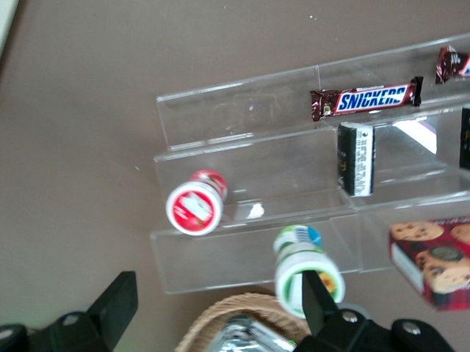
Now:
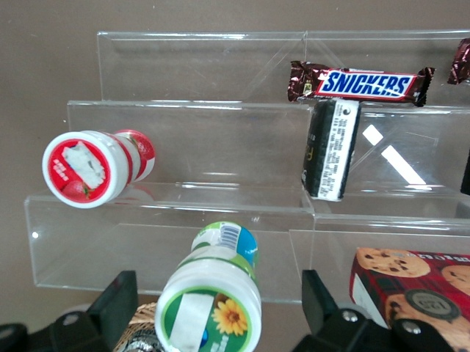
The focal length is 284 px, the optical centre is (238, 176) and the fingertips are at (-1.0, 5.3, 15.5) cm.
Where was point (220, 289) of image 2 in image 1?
[315, 267]
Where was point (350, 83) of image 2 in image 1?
[359, 100]
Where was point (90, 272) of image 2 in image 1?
[205, 277]
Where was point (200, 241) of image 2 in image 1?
[283, 241]
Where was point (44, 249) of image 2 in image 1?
[171, 268]
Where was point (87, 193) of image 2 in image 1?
[200, 224]
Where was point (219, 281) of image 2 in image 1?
[312, 264]
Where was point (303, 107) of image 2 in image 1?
[329, 129]
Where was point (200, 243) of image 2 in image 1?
[284, 243]
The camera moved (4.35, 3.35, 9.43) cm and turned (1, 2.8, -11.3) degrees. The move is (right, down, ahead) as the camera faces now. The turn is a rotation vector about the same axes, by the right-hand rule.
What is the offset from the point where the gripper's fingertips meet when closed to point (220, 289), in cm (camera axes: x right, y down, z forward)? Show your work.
Match in image 1: (315, 267)
Lens distortion: small
With the camera's turn undone = (315, 267) rotated by (-1, -2.8, 11.3) degrees = (281, 283)
Parallax in x = 281 - 220 = 61 px
Pixels from centre = 281 - 238 = 43 px
Depth = (focal length · move right - pixels from centre · move ahead) / parallax = (284 · 4.35 - 43 · 9.43) / 61 = (1235.4 - 405.49) / 61 = 829.91 / 61 = 13.6 cm
Right of the camera = (x - centre x) · depth / focal length = (220 - 238) · 13.6 / 284 = -0.9 cm
Down from the camera = (y - centre y) · depth / focal length = (289 - 176) · 13.6 / 284 = 5.4 cm
From the fingertips = (right, down, depth) - fingertips = (-0.9, 5.4, 13.6) - (-1.0, 5.3, 15.5) = (0.1, 0.1, -1.9) cm
Between the fingers? yes
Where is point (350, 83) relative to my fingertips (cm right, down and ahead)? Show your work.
Match in image 1: (359, 100)
Lens distortion: small
With the camera's turn undone = (359, 100) rotated by (-1, -2.8, 11.3) degrees = (354, 130)
Parallax in y = 130 - 83 = 47 px
Pixels from centre = 130 - 176 = -46 px
Depth = (focal length · move down - pixels from centre · move ahead) / parallax = (284 · 3.35 - (-46) · 9.43) / 47 = (951.4 - (-433.78)) / 47 = 1385.18 / 47 = 29.5 cm
Right of the camera ≈ 11.7 cm
Down from the camera ≈ -9.8 cm
From the fingertips = (right, down, depth) - fingertips = (11.7, -9.8, 29.5) - (-1.0, 5.3, 15.5) = (12.7, -15.1, 14.0) cm
Between the fingers? no
